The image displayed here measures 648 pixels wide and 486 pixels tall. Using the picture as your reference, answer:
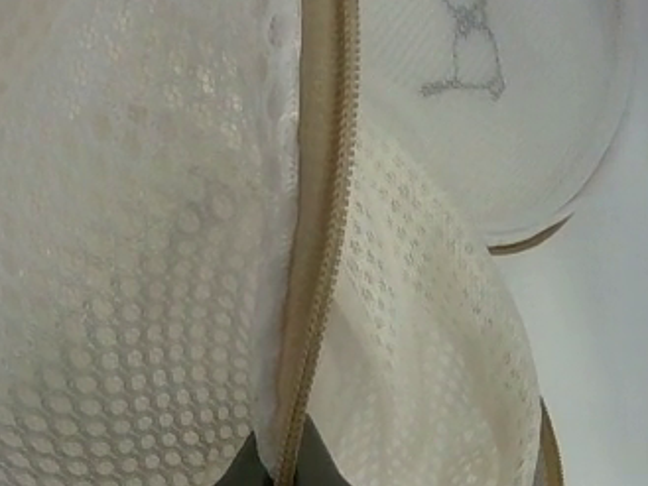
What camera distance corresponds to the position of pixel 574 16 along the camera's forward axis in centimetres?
29.3

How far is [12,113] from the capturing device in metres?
0.138

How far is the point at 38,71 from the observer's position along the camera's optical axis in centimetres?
13.9

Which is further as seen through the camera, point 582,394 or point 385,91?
point 582,394

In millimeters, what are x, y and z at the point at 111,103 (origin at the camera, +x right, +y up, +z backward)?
(-36, 23, -130)

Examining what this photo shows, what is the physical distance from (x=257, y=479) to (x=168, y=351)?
0.091 ft

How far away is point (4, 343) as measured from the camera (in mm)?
125

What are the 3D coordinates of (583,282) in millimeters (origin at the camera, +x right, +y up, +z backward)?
(102, -16, -308)

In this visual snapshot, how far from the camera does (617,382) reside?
12.78 inches

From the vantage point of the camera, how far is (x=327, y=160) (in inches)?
4.41

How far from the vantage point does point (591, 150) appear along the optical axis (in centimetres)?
30.4

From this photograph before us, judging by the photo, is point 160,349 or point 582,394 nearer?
point 160,349

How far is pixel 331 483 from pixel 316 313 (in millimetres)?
24

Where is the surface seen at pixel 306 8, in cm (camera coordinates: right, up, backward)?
(-0.3, 3.4, -11.8)

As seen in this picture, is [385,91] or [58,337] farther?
[385,91]

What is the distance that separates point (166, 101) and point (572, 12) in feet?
0.688

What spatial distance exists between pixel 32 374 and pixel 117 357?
0.60 inches

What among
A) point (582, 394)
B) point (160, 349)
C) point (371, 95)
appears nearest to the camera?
point (160, 349)

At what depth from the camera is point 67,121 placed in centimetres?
13.2

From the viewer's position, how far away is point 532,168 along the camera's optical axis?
0.933 ft

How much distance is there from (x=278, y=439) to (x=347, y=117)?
0.156 feet

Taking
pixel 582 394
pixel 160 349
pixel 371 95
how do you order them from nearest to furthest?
1. pixel 160 349
2. pixel 371 95
3. pixel 582 394
